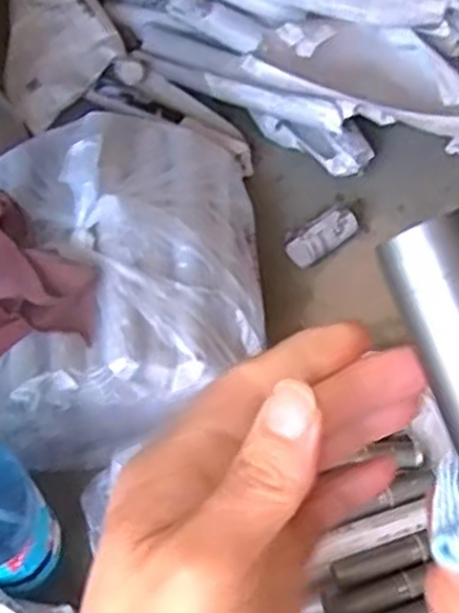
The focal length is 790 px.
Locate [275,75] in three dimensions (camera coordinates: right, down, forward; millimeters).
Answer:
(46, -229, 836)

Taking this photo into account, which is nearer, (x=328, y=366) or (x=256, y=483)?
(x=256, y=483)

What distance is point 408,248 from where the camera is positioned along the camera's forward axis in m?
0.21

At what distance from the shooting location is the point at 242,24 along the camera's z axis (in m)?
0.90

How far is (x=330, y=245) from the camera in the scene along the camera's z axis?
2.763 ft

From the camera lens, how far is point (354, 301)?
86.4cm

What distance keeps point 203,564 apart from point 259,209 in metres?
0.74

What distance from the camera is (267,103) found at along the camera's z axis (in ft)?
2.92

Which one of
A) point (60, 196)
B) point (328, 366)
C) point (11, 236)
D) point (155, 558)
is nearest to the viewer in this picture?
point (155, 558)

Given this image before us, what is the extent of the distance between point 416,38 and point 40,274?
491mm

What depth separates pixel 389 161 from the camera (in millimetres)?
908

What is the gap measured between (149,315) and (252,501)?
1.637ft

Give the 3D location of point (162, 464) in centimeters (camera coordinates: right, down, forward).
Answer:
(-1.8, 4.3, 21.2)

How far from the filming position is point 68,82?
36.56 inches

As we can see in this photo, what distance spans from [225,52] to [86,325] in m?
0.41

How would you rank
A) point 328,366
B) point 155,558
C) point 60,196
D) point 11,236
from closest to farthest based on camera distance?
point 155,558 < point 328,366 < point 11,236 < point 60,196

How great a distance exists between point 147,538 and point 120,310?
0.49 m

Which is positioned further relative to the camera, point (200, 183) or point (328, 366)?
point (200, 183)

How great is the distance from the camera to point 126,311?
678 mm

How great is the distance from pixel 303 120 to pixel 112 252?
28.8 centimetres

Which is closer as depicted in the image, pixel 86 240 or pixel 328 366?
pixel 328 366

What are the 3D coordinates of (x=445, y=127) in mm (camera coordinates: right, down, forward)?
(224, -182, 859)

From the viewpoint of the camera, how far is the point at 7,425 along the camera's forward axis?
2.207 feet
